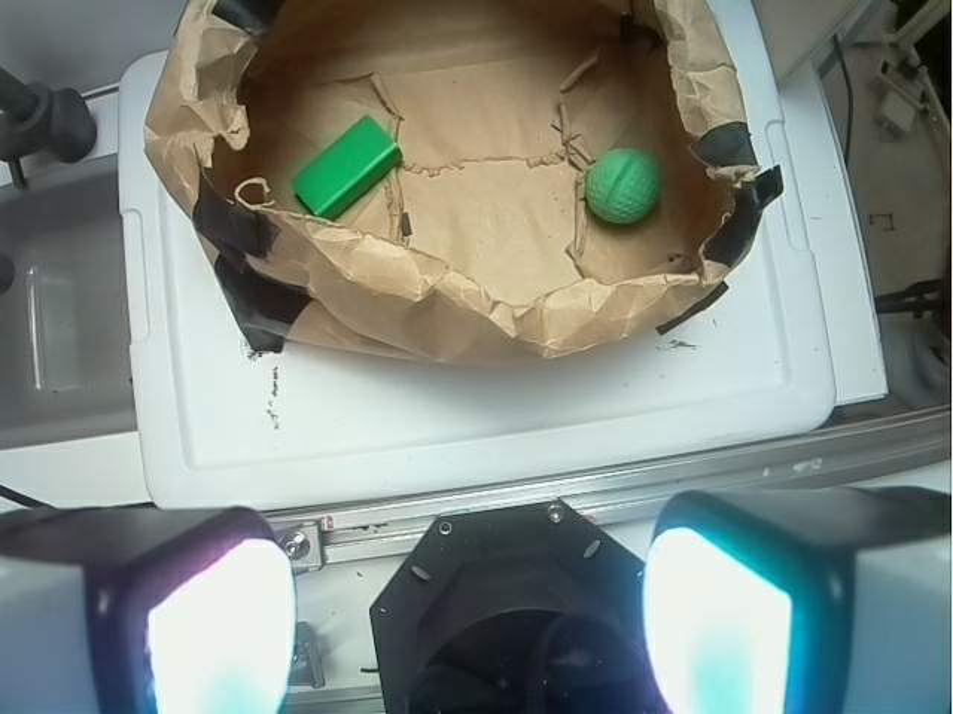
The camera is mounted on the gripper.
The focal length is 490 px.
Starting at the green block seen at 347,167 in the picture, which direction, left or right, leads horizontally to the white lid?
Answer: Right.
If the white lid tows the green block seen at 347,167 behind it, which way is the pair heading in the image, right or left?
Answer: Right.
